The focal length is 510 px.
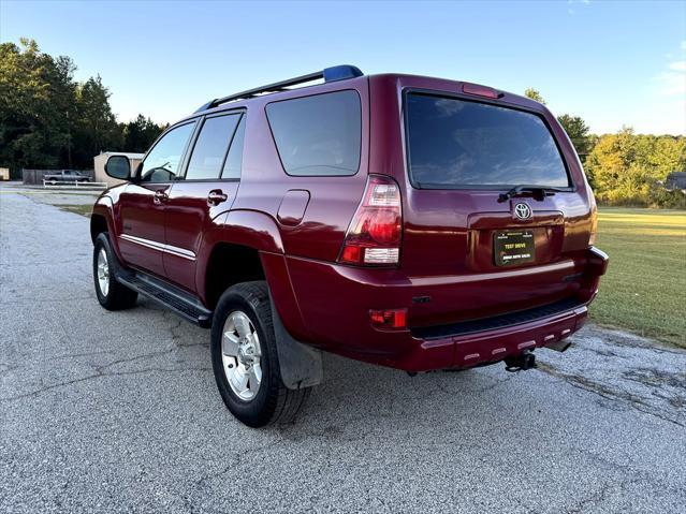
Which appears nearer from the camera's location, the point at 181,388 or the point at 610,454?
the point at 610,454

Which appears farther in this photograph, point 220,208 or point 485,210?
point 220,208

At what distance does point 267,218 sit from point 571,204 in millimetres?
1862

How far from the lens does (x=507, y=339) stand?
8.75 ft

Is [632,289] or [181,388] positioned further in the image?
[632,289]

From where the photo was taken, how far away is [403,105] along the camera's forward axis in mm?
2539

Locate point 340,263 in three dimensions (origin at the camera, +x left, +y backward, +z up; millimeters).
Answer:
(10, -2424, -31)

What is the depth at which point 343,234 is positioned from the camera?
2.42m

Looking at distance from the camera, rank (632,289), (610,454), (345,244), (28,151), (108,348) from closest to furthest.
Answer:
(345,244) < (610,454) < (108,348) < (632,289) < (28,151)

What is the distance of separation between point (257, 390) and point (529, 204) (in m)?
1.92

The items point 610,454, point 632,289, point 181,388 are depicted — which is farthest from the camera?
point 632,289

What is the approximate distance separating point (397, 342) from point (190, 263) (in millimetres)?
1947

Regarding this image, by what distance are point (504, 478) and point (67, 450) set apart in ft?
7.61

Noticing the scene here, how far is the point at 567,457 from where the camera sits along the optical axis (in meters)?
2.84

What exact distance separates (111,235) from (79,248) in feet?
18.6

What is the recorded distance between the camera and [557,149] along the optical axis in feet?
11.0

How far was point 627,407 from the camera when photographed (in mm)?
3473

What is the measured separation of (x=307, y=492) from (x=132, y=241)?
325 cm

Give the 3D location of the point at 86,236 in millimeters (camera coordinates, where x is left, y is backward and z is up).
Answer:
(6091, -12031, 484)

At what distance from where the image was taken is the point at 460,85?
2828 millimetres

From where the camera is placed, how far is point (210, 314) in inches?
141

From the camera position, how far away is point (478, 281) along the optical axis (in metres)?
2.63

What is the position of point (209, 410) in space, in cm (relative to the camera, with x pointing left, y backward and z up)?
(86, -327, -99)
